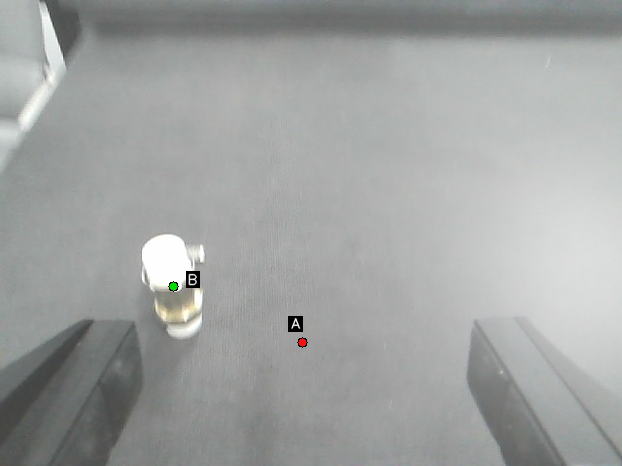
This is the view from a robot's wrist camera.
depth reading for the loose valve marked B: 360 mm
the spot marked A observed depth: 415 mm
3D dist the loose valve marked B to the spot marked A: 125 mm
